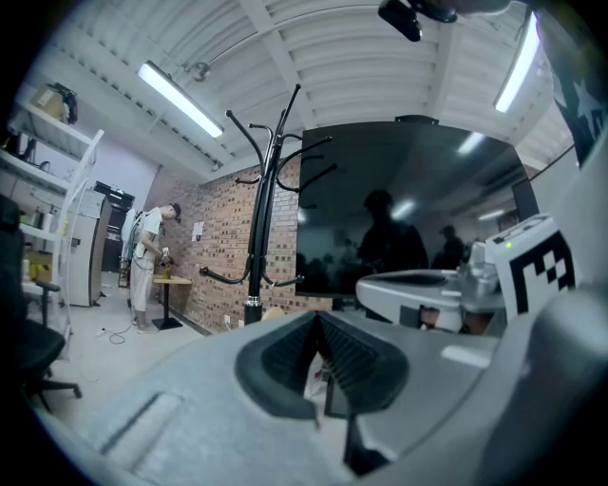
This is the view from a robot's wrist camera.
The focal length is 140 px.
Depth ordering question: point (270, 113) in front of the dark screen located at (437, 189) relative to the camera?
no
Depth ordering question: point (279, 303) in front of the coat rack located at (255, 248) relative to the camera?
no
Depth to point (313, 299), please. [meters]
1.179 meters
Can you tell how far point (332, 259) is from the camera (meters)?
0.424 meters
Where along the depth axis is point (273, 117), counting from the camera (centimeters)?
143.0 centimeters
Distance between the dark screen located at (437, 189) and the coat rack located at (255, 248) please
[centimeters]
58.3 centimeters
